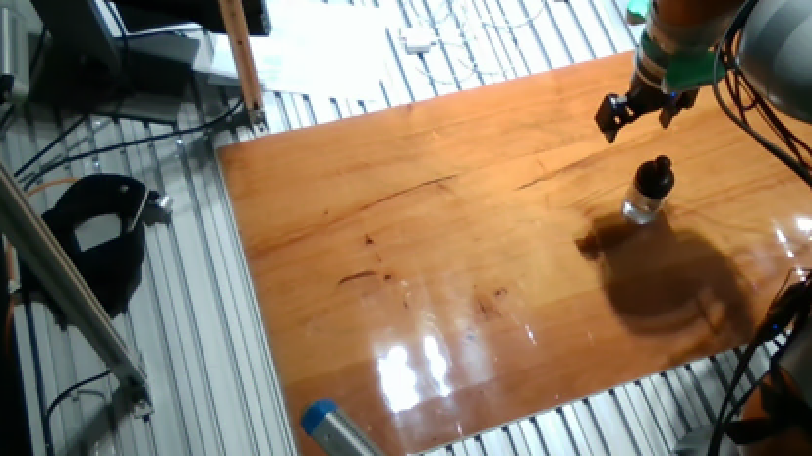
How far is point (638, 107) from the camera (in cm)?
124.9
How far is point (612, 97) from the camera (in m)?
1.231
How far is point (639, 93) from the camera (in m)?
1.214
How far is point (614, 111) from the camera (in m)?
1.233
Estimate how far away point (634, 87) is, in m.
1.222
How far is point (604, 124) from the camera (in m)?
1.261
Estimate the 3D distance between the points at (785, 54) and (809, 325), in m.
0.279
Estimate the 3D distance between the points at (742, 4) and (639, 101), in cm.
25.4
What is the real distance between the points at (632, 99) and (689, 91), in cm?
9.4
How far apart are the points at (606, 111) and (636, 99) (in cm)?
4.5
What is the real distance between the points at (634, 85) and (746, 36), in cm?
33.7
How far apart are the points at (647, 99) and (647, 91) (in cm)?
1.5
